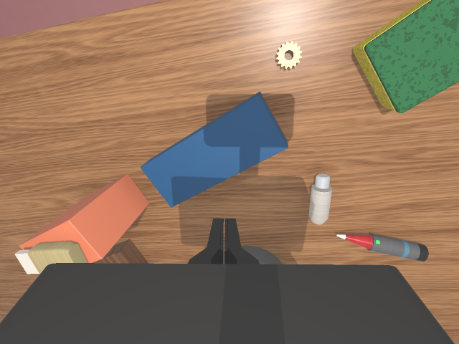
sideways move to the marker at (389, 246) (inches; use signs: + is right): 7.0
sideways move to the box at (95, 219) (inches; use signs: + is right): -4.9
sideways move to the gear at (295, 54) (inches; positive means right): 2.4
